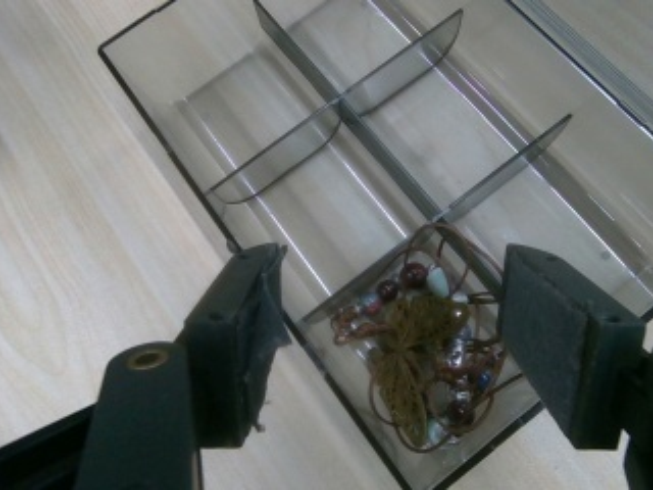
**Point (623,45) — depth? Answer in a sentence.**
Looking through the camera, point (623,45) is about 7.1 inches away.

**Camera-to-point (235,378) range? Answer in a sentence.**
Point (235,378) sits 2.8 inches from the camera.

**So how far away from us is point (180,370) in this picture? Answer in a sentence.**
By my estimate, point (180,370) is 2.5 inches from the camera.

